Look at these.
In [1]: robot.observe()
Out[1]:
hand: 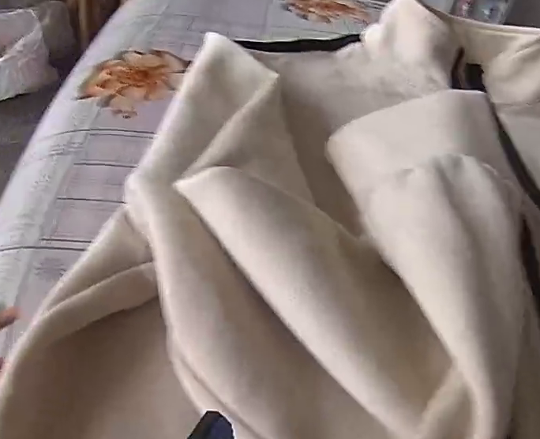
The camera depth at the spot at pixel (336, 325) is 16.7cm.
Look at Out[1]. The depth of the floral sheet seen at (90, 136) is 28.8cm.
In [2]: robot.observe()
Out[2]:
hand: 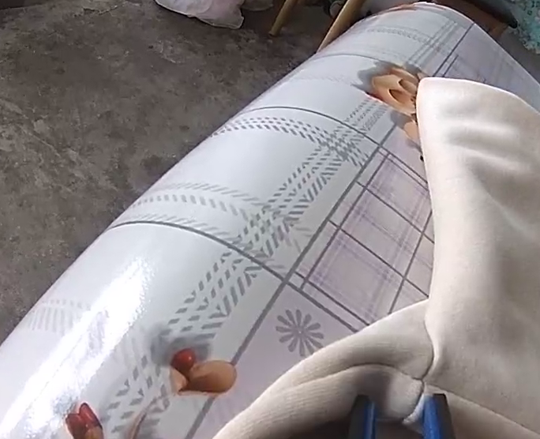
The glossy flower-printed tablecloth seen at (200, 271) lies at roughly 14.0cm from the camera.
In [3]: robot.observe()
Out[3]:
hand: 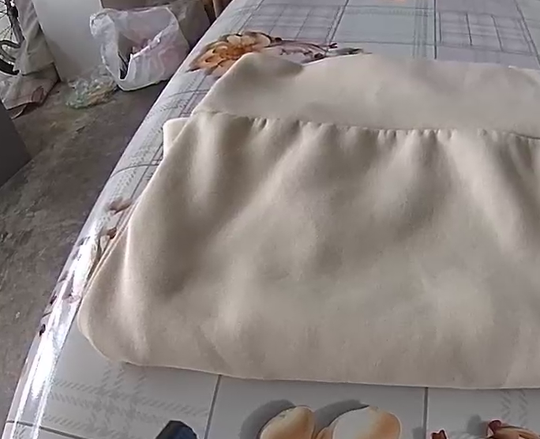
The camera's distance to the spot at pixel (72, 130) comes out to 138.5cm.
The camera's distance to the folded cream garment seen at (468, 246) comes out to 22.5cm.
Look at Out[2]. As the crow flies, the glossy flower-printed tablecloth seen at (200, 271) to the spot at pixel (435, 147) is 12.4cm.
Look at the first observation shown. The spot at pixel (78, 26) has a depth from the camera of 141.4cm.
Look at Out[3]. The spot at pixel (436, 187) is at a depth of 24.8cm.
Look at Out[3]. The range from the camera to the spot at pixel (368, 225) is 24.2cm.
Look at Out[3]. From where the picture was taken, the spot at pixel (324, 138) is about 27.9cm away.
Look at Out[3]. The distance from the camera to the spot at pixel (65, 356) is 25.3cm.
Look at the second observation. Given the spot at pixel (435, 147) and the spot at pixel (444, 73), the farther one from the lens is the spot at pixel (444, 73).
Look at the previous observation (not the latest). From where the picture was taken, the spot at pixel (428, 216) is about 19.8cm away.
